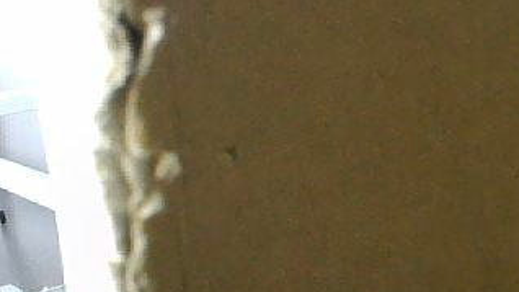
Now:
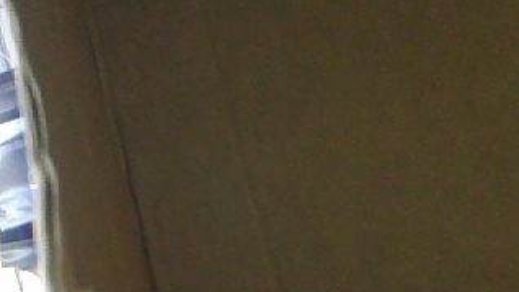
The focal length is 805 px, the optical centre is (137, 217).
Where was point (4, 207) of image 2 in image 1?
out of view
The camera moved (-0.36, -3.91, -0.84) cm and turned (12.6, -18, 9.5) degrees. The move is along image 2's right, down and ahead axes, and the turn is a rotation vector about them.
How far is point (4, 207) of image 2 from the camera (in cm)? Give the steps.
In image 1: out of view, so can't triangulate
Depth by eye ≈ 247.8 cm
